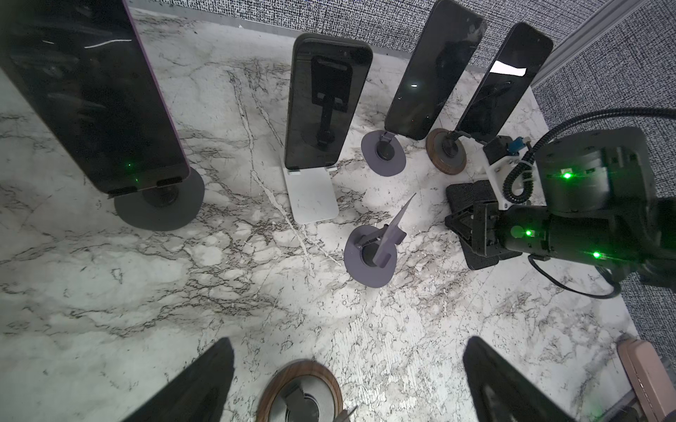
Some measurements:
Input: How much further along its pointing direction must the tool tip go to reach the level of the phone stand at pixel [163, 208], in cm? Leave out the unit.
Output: 18.6
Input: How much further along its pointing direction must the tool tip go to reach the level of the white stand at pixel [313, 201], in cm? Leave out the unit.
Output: 24.3
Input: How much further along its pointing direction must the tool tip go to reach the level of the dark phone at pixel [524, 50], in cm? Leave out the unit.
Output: 33.6
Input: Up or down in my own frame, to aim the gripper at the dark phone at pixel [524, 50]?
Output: up
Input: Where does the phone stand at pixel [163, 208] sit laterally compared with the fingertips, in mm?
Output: 209 to the left
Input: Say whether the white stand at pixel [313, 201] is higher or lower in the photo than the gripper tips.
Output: Higher
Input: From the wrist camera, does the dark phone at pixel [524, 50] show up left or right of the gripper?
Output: right
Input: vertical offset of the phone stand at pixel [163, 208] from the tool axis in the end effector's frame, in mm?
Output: 26 down
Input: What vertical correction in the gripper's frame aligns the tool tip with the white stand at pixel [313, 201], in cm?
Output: 4.3 down
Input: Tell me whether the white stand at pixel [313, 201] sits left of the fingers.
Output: Yes
